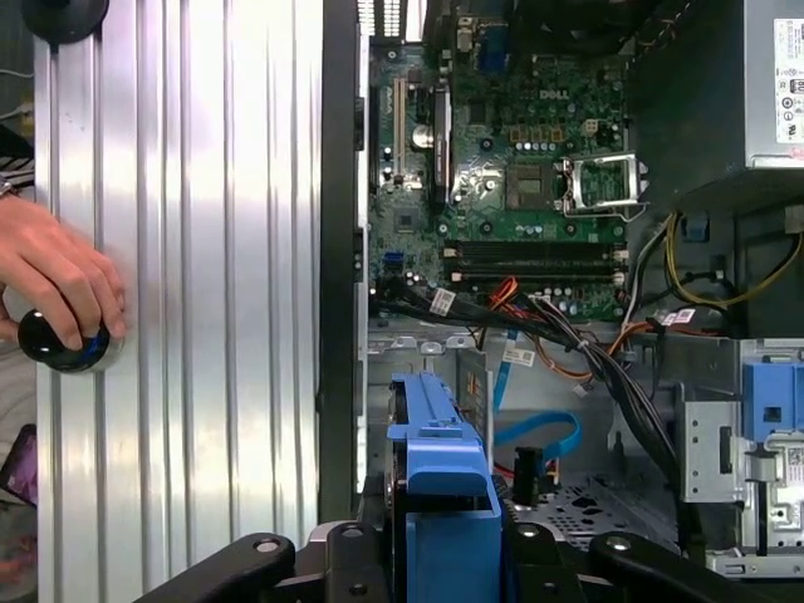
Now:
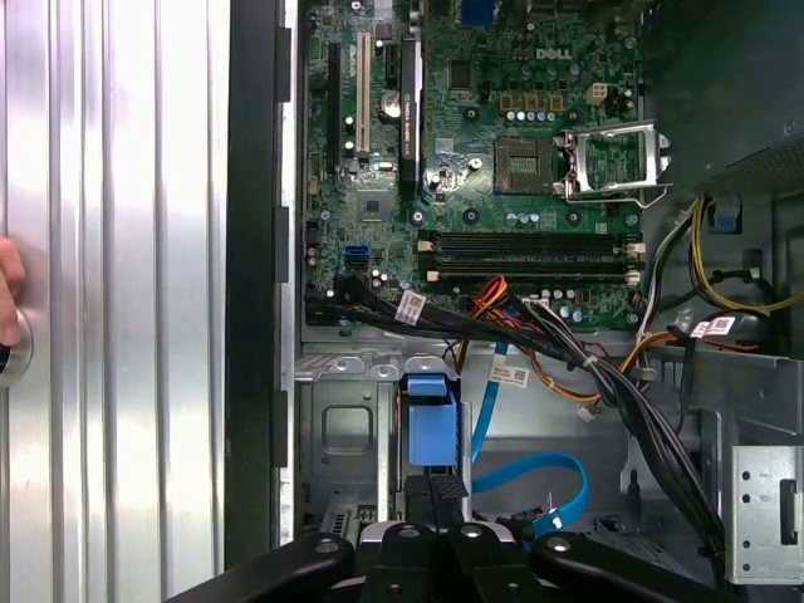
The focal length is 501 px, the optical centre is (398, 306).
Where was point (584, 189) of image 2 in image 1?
[579, 205]
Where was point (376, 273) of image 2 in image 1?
[409, 274]
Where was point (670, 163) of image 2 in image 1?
[648, 186]
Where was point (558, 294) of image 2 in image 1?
[558, 292]
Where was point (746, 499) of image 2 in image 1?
[695, 440]
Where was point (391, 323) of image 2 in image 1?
[426, 314]
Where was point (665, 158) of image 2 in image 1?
[644, 182]
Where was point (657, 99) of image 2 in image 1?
[639, 132]
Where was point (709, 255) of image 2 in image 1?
[682, 260]
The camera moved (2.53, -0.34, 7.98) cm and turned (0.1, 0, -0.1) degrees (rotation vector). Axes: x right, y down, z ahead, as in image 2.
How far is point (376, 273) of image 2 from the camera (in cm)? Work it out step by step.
Same point in image 1: (409, 274)
Lens distortion: small
Corrected for the turn = (409, 274) rotated by (-0.1, 0, 0.1) degrees = (409, 275)
Shift in x = 409 − 376 = 33 px
Pixels from centre = 409 − 398 = 11 px
Depth = (focal length × move right − pixels from centre × move ahead) / shift = (501 × 2.53 − 11 × 7.98) / 33 = (1267.53 − 87.78) / 33 = 1179.75 / 33 = 35.8 cm
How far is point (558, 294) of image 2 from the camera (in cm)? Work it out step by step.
Same point in image 1: (558, 292)
Lens distortion: small
Corrected for the turn = (558, 292) rotated by (-0.1, 0, 0.1) degrees = (558, 293)
Shift in y = 293 − 294 = -1 px, too small to triangulate
Depth ≈ 34.9 cm
